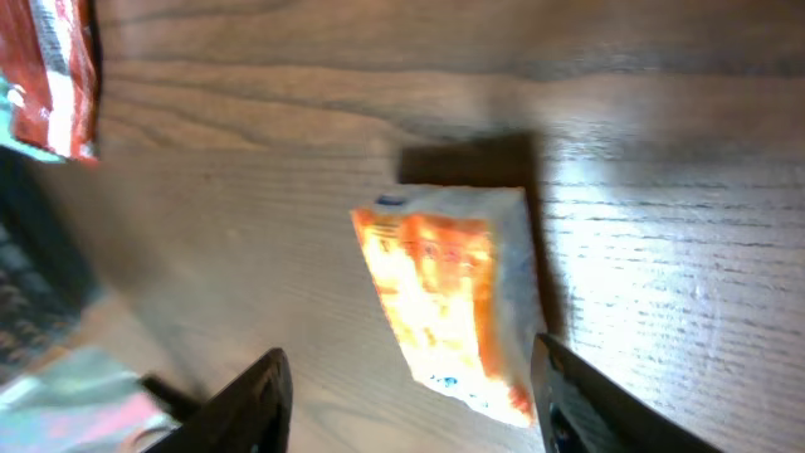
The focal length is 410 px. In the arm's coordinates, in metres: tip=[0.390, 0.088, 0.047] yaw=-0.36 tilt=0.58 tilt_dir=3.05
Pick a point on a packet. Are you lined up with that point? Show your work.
Packet: at (443, 234)
Spot straight below the gripper: (459, 294)
Gap right in the image ≈ -0.008 m
Gap up in the image ≈ 0.017 m
Image right, in the arm's axes = (cos(yaw), sin(yaw)) = (cos(-0.36), sin(-0.36)) = (0.936, -0.352)
Image up, in the arm's axes = (-sin(yaw), cos(yaw)) = (0.352, 0.936)
Move = gap right × image right + gap up × image up = -0.008 × (0.936, -0.352) + 0.017 × (0.352, 0.936) = (-0.002, 0.019) m
Target = tip + move = (0.390, 0.088) + (-0.002, 0.019) = (0.388, 0.107) m
Distance to move = √((-0.002)² + 0.019²) = 0.019 m
Lined up (within 0.02 m)? 0.019 < 0.02, so yes
